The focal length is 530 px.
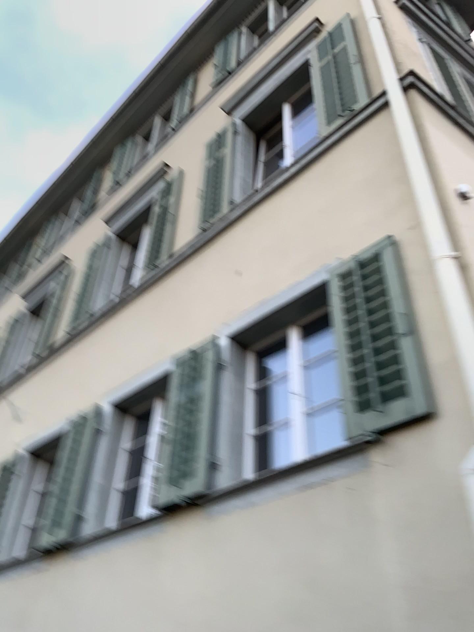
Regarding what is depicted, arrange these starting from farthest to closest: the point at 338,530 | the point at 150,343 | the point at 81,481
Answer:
the point at 150,343 > the point at 81,481 > the point at 338,530

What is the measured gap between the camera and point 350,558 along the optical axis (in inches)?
93.1

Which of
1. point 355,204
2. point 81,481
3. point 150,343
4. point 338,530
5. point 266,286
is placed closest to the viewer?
point 338,530

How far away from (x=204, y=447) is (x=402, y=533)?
1.52 metres

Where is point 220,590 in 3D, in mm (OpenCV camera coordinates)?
(-89, 1523, 2863)

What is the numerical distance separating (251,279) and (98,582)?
249 cm

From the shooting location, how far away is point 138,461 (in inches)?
177

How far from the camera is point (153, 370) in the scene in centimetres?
464

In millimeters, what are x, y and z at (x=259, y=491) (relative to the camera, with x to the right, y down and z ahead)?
(131, 1027, 2980)

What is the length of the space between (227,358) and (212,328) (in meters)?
0.51

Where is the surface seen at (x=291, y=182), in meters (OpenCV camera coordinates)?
(0.47, -1.09, 4.50)

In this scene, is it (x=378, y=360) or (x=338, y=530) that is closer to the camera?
(x=338, y=530)

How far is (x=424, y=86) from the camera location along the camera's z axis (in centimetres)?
412

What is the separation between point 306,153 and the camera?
453cm

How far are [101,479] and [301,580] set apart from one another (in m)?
2.44

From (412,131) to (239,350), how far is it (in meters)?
1.94

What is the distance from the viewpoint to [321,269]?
3600mm

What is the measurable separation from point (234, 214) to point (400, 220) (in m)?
1.98

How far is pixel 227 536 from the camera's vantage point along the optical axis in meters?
3.02

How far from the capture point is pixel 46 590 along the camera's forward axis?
4168 millimetres

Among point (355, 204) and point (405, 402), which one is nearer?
point (405, 402)

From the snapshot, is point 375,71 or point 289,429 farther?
point 375,71

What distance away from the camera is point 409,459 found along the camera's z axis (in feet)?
7.81
